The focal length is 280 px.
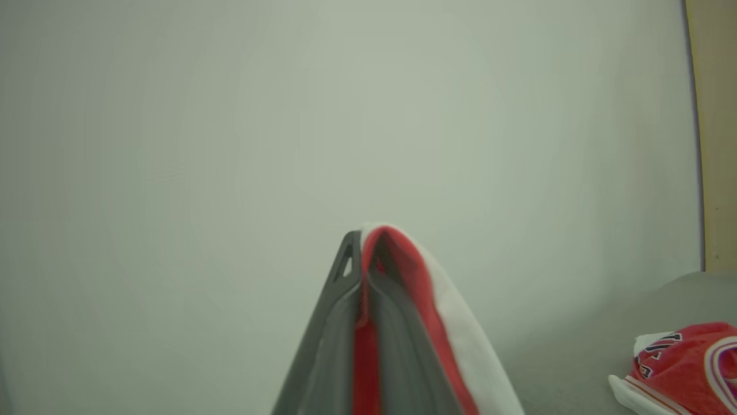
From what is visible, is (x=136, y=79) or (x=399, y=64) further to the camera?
(x=399, y=64)

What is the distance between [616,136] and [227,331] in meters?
1.472

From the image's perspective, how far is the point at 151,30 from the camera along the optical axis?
23.71 inches

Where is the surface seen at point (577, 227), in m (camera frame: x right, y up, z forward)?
(0.749, -0.023, 0.998)

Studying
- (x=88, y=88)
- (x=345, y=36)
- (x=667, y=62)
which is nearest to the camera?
(x=88, y=88)

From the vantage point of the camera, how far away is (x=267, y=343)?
70.2cm

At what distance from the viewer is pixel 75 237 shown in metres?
0.573

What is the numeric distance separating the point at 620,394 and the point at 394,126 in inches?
29.73

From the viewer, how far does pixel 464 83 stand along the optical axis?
0.852 meters

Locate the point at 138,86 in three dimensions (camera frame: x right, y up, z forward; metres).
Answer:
(-0.517, 0.301, 0.599)

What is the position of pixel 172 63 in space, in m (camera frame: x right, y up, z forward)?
(-0.454, 0.363, 0.620)

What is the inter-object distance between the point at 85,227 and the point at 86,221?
0.014 meters

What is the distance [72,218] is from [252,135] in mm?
426

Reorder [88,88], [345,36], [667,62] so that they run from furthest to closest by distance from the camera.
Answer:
[667,62]
[345,36]
[88,88]

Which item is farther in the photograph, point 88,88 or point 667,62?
point 667,62

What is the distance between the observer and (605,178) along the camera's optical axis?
102.9cm

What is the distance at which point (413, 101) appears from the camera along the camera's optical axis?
2.682ft

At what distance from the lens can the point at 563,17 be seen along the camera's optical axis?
95.2cm

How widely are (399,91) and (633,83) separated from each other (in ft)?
3.344

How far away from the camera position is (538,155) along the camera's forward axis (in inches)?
36.90

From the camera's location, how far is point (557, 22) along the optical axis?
943mm

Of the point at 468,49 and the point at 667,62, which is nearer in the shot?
the point at 468,49

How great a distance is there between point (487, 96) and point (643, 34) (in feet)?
2.868
